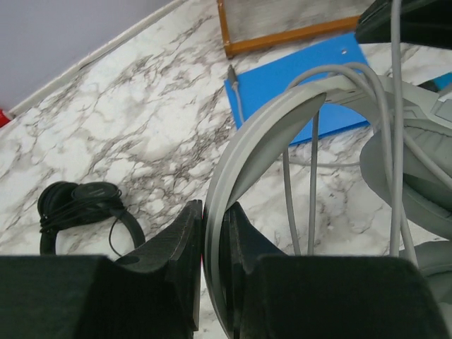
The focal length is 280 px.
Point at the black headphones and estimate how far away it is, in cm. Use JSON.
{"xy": [68, 205], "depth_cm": 39.8}
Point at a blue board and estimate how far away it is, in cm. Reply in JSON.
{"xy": [261, 84], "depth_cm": 47.1}
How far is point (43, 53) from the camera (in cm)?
53.1
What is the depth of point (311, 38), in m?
0.487
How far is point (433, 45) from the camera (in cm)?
17.4
